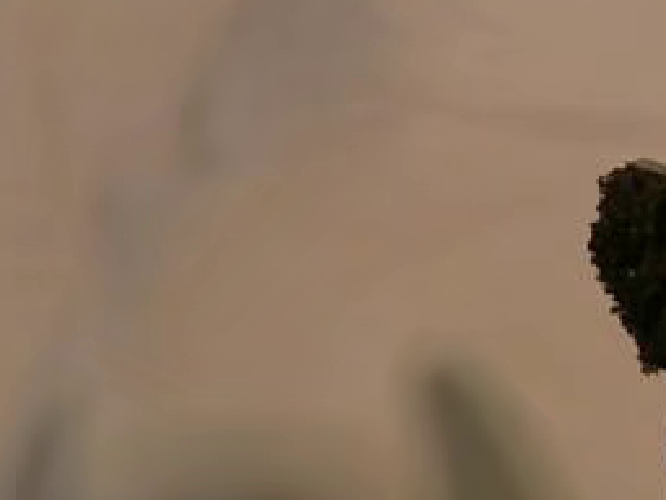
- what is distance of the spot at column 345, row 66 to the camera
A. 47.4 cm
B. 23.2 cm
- B. 23.2 cm
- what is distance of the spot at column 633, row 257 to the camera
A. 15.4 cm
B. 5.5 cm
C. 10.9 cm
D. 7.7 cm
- C. 10.9 cm
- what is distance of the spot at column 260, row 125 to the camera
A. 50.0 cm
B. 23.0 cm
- B. 23.0 cm
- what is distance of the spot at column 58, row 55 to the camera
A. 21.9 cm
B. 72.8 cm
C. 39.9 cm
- C. 39.9 cm
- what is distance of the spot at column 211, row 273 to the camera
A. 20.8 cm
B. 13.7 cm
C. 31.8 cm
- A. 20.8 cm
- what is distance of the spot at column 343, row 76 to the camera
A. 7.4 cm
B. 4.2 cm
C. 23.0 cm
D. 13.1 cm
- C. 23.0 cm
